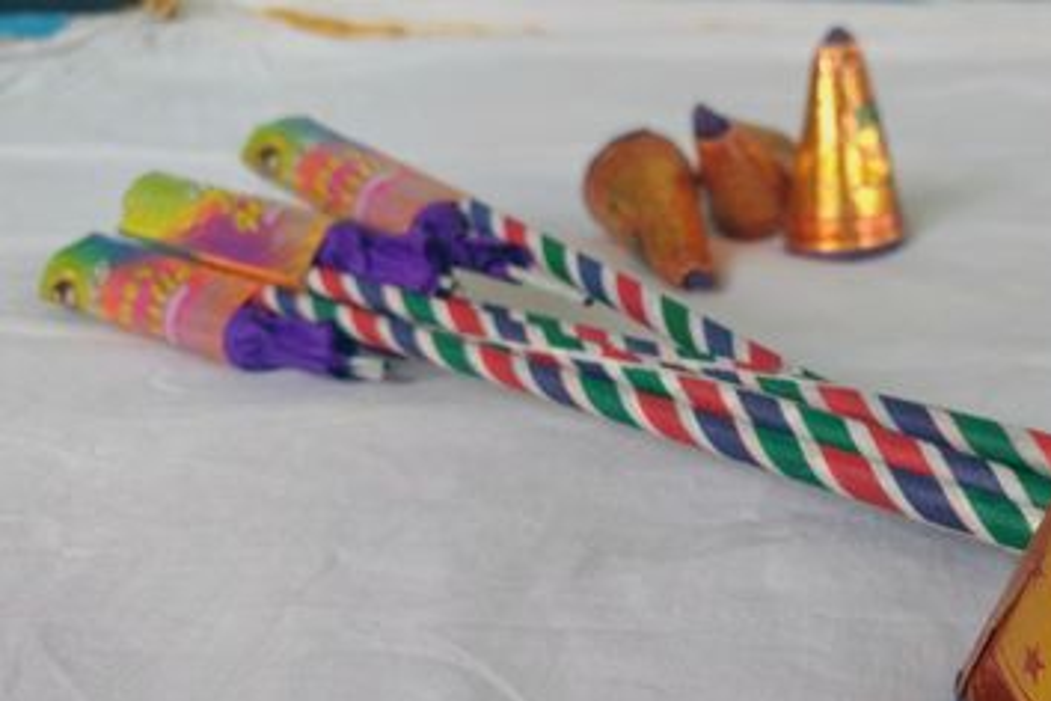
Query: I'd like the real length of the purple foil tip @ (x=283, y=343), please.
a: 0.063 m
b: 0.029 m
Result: b
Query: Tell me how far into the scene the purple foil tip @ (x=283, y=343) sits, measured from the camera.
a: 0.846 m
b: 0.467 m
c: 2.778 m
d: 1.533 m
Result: b
